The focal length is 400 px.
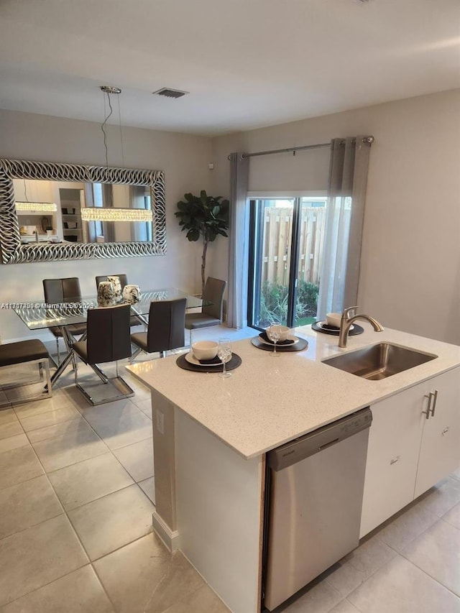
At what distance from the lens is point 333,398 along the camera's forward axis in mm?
1813

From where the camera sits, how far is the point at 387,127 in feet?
12.7

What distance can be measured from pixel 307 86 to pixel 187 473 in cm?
320

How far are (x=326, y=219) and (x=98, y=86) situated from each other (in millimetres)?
2565

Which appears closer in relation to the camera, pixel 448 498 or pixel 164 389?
pixel 164 389

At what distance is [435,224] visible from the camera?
11.9ft

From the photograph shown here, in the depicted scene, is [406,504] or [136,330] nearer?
[406,504]

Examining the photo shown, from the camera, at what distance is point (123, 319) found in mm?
3486

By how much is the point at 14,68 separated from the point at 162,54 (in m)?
1.27

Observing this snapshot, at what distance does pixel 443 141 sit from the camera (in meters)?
3.48

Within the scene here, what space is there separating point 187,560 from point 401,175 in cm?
361

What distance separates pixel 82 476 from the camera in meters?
2.67

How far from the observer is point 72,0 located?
2047 millimetres

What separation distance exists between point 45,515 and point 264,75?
343 cm

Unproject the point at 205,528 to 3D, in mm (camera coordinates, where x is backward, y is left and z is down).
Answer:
(-1823, 109, 1010)

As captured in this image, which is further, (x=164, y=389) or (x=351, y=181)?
(x=351, y=181)

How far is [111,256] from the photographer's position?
552cm

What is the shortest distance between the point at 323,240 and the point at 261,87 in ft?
6.21

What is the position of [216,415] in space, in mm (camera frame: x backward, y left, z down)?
(-1650, 55, 447)

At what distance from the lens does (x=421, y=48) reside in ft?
8.45

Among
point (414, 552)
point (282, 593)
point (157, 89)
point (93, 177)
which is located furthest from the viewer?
point (93, 177)

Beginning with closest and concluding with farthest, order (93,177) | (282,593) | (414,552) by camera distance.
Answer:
(282,593), (414,552), (93,177)

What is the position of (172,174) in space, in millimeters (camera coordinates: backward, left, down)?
(-5922, 844, -1953)
